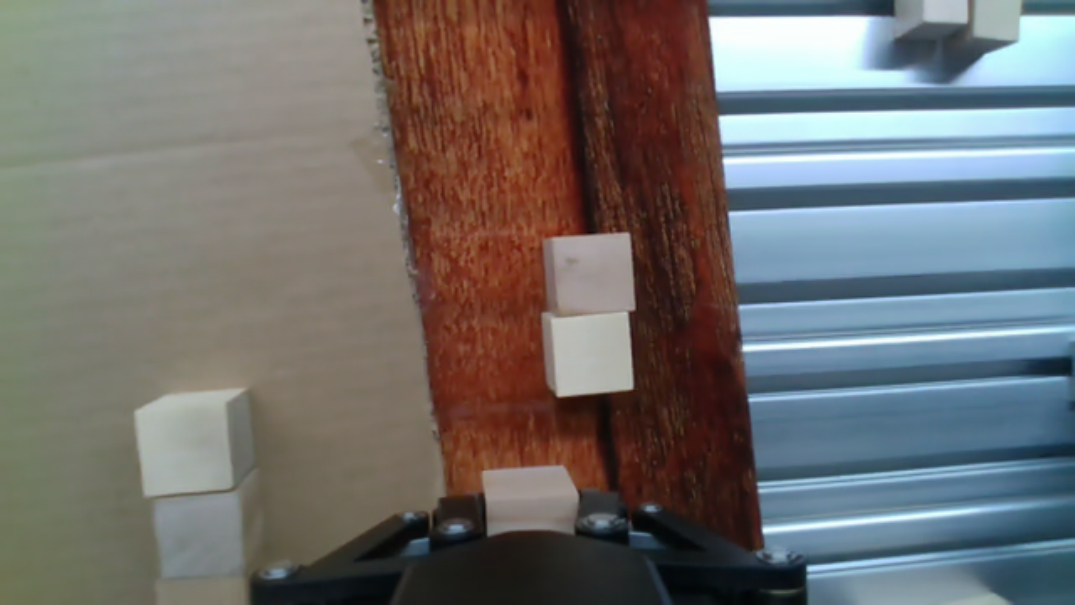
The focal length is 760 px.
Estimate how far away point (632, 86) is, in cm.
31.0
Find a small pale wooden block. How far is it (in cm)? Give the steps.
Pixel: (588, 259)
Edges: (547, 277), (632, 271)
Span in pixels = √((632 - 547)² + (277 - 271)²) = 85 px
Physical span ≈ 3.2 cm
Depth = focal length · physical span / span in pixels = 760 · 3.2 / 85 = 28.6 cm
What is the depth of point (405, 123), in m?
0.30
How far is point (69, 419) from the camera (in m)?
0.28
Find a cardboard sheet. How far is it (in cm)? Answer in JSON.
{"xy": [204, 274], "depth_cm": 28.6}
